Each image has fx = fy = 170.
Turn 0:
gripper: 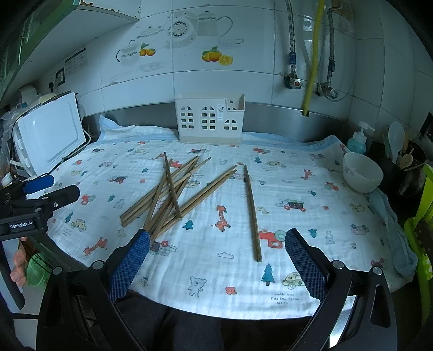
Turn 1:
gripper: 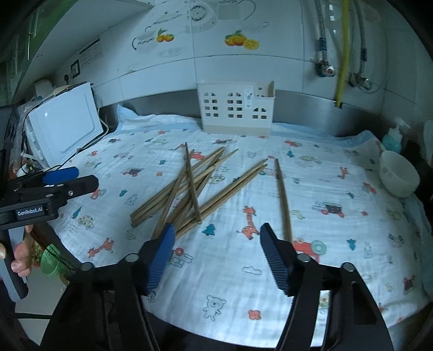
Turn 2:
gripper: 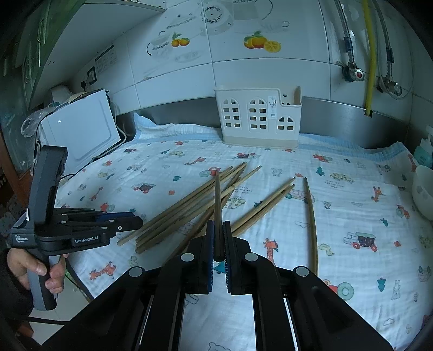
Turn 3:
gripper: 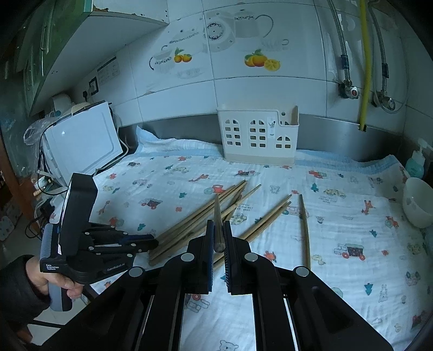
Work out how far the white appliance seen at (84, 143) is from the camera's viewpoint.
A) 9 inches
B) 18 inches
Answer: B)
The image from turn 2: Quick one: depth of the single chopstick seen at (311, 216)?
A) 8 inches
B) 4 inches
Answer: A)
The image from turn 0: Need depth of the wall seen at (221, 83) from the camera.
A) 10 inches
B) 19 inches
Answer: B)
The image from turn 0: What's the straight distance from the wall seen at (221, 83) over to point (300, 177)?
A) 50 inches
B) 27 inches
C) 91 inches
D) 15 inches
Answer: D)
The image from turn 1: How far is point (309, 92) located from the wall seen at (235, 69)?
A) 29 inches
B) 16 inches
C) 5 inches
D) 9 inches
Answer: D)
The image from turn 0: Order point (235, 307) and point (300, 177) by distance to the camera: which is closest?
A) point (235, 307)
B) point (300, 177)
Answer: A)
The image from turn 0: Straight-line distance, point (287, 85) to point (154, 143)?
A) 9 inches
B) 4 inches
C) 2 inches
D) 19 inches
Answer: D)
